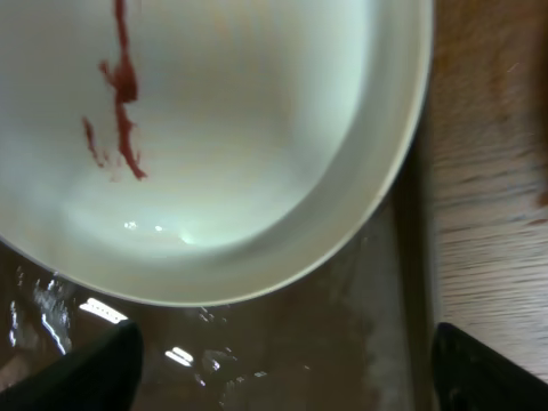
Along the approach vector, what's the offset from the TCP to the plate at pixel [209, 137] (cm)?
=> 6.5 cm
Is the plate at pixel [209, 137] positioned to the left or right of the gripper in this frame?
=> left
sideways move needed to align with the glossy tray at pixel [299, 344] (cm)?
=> 0.7 cm right
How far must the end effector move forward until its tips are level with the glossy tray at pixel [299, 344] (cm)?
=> 5.9 cm
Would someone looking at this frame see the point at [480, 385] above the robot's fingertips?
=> no
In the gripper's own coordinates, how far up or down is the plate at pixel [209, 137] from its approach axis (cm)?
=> 3.6 cm up
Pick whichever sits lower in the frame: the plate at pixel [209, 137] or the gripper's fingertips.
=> the gripper's fingertips
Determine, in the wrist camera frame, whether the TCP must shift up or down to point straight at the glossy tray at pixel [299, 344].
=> down
